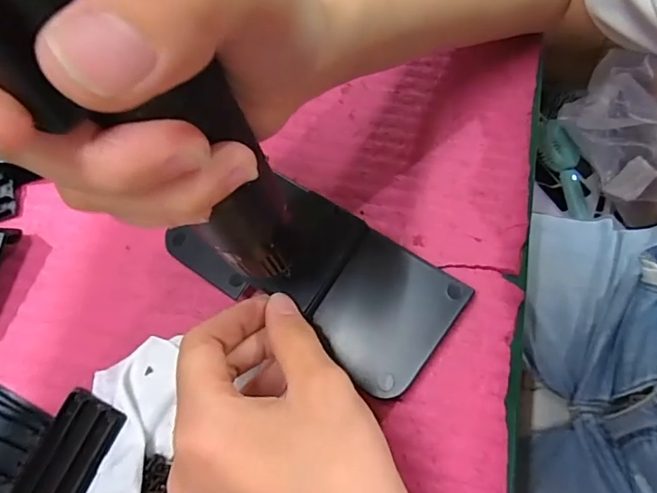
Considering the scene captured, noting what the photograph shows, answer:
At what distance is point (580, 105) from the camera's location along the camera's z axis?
0.76m

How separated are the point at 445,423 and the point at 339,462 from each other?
8.8cm

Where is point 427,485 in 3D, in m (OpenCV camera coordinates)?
(0.050, 0.113, 0.252)

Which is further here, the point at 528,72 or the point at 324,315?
the point at 528,72

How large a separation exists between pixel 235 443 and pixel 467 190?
0.18 metres

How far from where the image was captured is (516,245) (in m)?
0.28

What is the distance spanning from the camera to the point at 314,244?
26.3 cm

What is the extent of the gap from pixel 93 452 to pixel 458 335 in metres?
0.19

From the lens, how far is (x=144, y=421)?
0.905 ft

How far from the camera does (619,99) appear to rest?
68.6 centimetres

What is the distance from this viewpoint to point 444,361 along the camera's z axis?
0.27 m

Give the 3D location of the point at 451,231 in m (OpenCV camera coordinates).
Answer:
(0.073, -0.010, 0.284)

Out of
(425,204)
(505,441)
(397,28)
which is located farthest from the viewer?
(425,204)

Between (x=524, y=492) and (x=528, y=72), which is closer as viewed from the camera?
(x=528, y=72)

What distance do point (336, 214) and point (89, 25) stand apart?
191mm

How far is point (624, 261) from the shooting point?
0.45 metres

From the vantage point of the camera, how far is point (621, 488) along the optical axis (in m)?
0.41

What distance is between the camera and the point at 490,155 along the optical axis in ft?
0.96

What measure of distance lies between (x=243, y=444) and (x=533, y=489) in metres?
0.39

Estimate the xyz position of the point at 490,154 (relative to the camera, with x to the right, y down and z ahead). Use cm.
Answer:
(10.1, -5.8, 29.2)

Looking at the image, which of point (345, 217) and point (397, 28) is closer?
point (397, 28)

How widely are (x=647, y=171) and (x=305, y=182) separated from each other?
67.0 cm

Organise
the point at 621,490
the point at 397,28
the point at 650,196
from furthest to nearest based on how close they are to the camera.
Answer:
1. the point at 650,196
2. the point at 621,490
3. the point at 397,28
